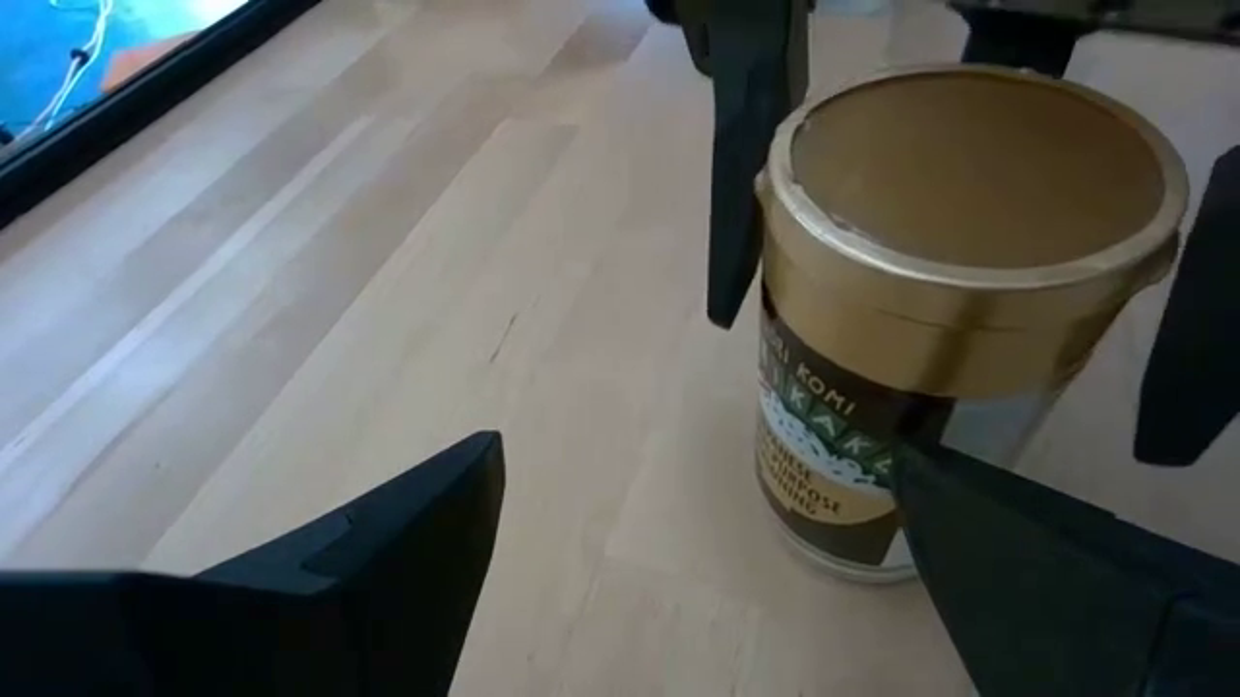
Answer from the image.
(1) Okay, and how long is the small tan-topped jar near (975, 190)? [m] Round it. Number only.
Solution: 0.09
(2) What gripper opening do I need for the small tan-topped jar near (975, 190)? [m] Round it. Number only.
Solution: 0.06
(3) What distance separates the small tan-topped jar near (975, 190) from the camera? [m] Round it. Number only.
Solution: 0.10
